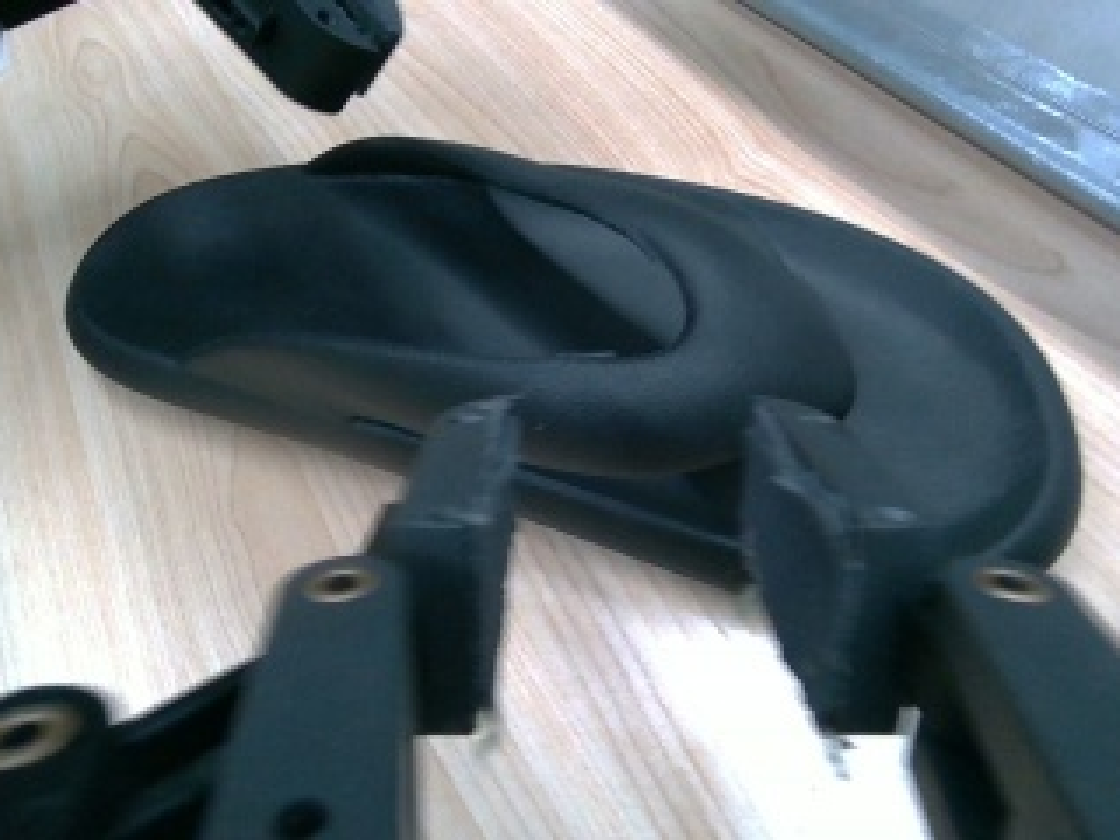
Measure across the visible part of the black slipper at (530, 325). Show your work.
Physical size ≈ 25.8 cm
Edge pixels: (144, 206), (1077, 494)
Apparent size = √((1077 - 144)² + (494 - 206)²) = 976 px
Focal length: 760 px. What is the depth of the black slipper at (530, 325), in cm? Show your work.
Depth = focal length × physical size / apparent size = 760 × 25.8 / 976 = 20.1 cm
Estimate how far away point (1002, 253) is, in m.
0.221
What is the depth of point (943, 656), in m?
0.068
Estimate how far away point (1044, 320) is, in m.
0.207
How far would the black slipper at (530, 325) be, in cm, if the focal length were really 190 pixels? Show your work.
Depth = focal length × physical size / apparent size = 190 × 25.8 / 976 = 5.0 cm
